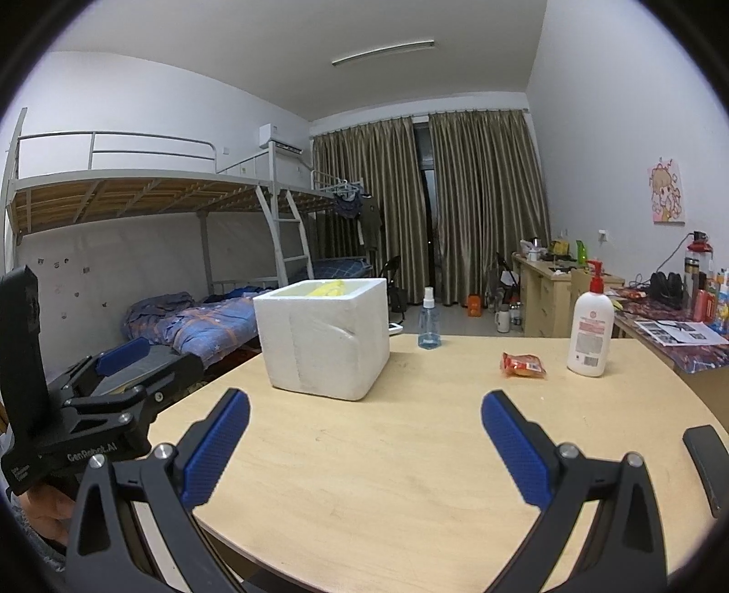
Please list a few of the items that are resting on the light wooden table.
White foam container, spray bottle, pump bottle, small packaged item, dark phone-like object
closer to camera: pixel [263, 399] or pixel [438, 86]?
pixel [263, 399]
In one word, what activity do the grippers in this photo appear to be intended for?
Grasping
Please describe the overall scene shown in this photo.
The photo shows a dormitory-style room with a raised metal-framed bed on the left, long curtains at the back and desks along the right wall. In the foreground, the jaws of a gripper extend over a light wooden table holding several everyday objects, and another gripper is held by a hand at the left.
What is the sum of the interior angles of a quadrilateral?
The interior angles of a quadrilateral add up to 360 degrees.
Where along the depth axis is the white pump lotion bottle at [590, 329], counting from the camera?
0.35m
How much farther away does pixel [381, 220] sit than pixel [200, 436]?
3.72m
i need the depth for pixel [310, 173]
4.01m
